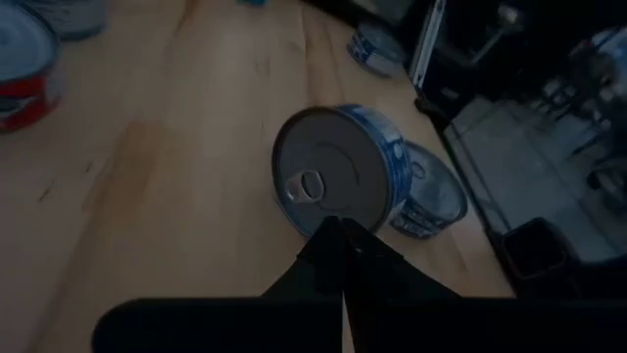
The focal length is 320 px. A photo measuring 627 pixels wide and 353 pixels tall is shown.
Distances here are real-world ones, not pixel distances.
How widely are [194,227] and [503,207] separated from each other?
2664 mm

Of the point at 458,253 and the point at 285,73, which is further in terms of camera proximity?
the point at 285,73

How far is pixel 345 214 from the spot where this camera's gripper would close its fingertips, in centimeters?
7.1

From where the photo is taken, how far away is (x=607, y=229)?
114.81 inches

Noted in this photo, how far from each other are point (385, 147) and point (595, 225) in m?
3.767

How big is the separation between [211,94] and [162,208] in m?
0.115

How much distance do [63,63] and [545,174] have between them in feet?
12.306

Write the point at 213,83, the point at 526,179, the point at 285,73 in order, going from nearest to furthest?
the point at 213,83 → the point at 285,73 → the point at 526,179

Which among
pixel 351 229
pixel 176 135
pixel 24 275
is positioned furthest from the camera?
pixel 176 135

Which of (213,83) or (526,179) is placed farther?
(526,179)

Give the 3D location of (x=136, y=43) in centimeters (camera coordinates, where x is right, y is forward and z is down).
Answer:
(-14.2, 24.9, -10.8)

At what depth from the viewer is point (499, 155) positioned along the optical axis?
296.0cm

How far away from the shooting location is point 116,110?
20.0 centimetres

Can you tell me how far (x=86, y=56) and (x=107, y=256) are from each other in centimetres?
15.2

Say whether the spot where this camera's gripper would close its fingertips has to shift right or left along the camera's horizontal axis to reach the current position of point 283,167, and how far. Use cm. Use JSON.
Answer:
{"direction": "left", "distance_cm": 3.0}

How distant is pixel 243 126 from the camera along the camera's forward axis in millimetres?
249

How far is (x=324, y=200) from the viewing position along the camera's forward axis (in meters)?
0.187

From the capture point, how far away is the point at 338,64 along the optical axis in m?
0.413

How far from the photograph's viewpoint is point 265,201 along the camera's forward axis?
21.3 cm

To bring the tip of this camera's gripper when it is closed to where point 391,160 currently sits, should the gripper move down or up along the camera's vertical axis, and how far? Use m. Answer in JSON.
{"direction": "up", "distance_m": 0.029}

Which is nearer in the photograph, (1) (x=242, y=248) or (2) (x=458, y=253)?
(1) (x=242, y=248)

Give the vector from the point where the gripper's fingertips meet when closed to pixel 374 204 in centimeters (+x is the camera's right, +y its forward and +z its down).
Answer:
(2.1, 5.8, -0.6)

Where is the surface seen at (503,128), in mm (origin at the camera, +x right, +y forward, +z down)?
(1935, 3256, -524)

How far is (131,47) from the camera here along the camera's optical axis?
9.59 inches

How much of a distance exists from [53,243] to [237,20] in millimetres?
299

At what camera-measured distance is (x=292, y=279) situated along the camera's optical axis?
0.064 metres

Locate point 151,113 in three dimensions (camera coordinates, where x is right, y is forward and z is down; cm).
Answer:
(-11.1, 21.2, -4.5)
